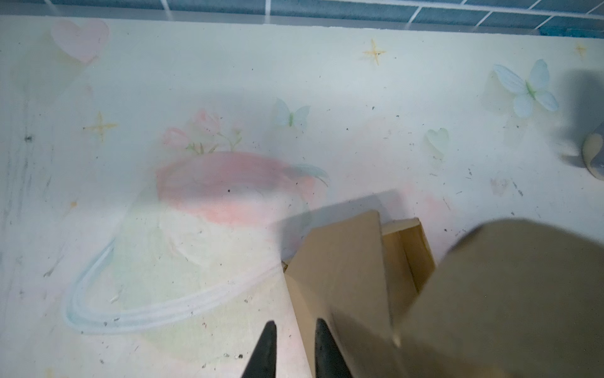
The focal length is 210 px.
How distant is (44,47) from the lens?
221mm

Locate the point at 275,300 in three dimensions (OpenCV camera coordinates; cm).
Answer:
(-1.9, 9.0, 22.0)

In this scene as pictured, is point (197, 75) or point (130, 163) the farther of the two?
point (197, 75)

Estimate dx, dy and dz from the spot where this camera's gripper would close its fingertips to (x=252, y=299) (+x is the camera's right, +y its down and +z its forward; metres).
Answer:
(-0.041, 0.037, 0.122)

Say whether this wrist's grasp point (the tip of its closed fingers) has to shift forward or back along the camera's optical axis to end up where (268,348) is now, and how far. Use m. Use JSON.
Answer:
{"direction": "back", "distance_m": 0.019}

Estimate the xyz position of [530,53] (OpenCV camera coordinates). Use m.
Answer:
(0.372, -0.226, 0.335)

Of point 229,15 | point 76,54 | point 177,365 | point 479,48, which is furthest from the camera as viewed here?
point 479,48

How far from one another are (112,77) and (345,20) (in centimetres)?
30.5

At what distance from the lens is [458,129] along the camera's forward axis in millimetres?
292

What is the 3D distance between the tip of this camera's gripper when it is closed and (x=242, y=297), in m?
0.136

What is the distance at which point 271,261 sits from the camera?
22.5 cm

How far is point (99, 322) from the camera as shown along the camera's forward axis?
0.194 m

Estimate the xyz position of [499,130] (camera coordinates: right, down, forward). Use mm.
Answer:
(294, -102, 303)

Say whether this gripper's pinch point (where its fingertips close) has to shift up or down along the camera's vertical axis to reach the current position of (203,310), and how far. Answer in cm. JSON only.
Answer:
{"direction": "down", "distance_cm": 4.4}

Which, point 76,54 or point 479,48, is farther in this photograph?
point 479,48

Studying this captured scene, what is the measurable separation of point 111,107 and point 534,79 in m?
0.579

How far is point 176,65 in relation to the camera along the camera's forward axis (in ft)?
0.789

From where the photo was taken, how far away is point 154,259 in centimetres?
20.8

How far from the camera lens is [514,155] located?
30.0 cm

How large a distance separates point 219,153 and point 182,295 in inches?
5.53

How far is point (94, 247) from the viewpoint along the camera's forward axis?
0.202 meters

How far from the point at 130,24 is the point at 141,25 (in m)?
0.011

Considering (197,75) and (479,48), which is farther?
(479,48)

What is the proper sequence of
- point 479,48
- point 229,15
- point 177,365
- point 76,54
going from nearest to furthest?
1. point 177,365
2. point 76,54
3. point 229,15
4. point 479,48

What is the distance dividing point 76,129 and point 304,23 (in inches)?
11.59

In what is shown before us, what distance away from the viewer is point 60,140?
0.690ft
